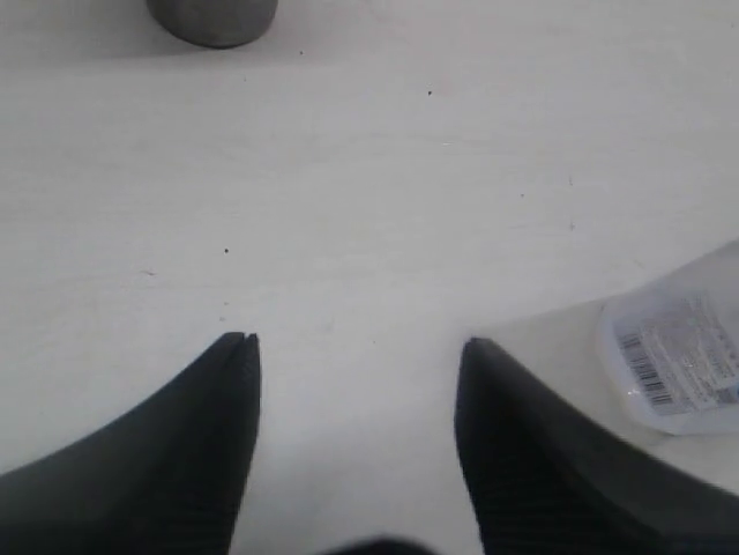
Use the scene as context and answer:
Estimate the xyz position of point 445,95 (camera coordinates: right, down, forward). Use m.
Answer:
(0.039, -0.078, 0.285)

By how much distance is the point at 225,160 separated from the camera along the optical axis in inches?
9.44

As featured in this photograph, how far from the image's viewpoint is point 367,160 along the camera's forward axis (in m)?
0.258

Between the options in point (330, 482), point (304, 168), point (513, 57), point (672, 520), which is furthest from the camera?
point (513, 57)

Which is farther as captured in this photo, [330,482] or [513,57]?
[513,57]

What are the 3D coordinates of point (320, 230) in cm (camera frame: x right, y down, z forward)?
(-2.0, -0.9, 23.9)

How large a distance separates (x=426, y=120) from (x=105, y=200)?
14.7 cm

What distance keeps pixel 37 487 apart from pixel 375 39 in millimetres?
261

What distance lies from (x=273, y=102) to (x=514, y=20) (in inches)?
5.96

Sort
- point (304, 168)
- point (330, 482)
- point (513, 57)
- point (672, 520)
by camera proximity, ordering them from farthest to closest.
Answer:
1. point (513, 57)
2. point (304, 168)
3. point (330, 482)
4. point (672, 520)

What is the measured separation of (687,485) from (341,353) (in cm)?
15.9

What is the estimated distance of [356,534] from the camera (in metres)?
0.200

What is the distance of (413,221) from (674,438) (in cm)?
14.5

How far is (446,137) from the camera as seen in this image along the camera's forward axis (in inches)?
10.84

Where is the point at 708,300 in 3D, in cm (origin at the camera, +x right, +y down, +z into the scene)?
(11.8, 1.7, 19.9)

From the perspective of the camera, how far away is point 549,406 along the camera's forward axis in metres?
0.093

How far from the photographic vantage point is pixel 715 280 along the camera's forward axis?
0.197m

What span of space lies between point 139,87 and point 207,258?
0.270 ft

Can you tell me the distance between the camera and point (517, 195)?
0.896ft

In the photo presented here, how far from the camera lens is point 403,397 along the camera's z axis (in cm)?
22.2

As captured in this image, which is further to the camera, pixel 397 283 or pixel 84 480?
pixel 397 283

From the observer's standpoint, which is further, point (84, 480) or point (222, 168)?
point (222, 168)

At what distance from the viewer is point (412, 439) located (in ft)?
0.713
